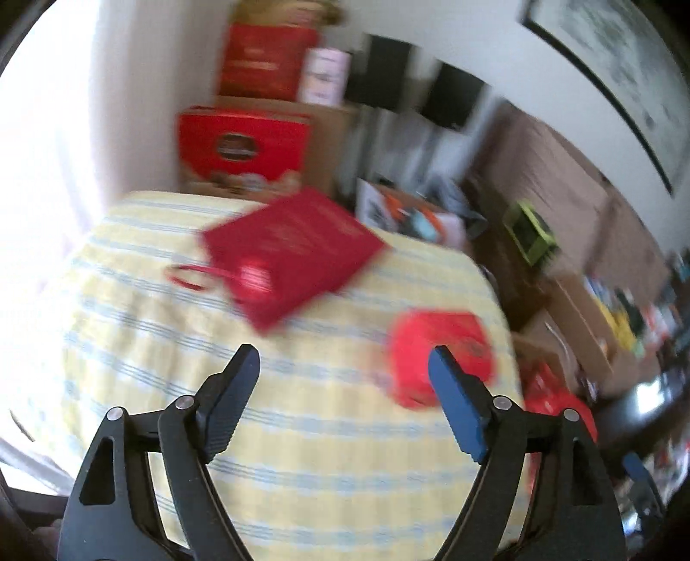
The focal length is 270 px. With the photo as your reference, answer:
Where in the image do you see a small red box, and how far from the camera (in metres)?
(418,347), 0.190 metres

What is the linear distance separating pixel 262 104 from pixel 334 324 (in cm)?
55.1

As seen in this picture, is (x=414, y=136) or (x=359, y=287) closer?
(x=359, y=287)

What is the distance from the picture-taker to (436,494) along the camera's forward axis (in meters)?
0.15

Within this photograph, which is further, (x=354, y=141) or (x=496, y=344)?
(x=354, y=141)

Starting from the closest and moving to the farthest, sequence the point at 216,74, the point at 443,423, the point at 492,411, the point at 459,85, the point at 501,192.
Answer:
the point at 492,411 < the point at 443,423 < the point at 216,74 < the point at 459,85 < the point at 501,192

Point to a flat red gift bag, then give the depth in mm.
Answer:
(293, 250), 261 mm

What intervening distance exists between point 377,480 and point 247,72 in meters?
0.74

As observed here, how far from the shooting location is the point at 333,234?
0.29m

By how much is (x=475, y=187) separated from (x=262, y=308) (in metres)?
0.88

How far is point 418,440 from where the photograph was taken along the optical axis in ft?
0.62

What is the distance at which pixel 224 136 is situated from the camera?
1.610 ft

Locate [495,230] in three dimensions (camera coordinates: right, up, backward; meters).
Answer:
(0.408, 0.130, -0.614)

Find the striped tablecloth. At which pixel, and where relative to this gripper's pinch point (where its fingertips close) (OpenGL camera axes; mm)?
[302, 453], offset (-28, -92, -33)

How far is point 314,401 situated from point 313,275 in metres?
0.11

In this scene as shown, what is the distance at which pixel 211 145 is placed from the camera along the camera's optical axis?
0.50 metres

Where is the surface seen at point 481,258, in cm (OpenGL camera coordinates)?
(37.3, 5.6, -63.9)

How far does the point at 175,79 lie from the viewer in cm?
31.4

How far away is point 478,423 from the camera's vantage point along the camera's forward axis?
0.06 metres

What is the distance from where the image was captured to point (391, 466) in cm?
16.9
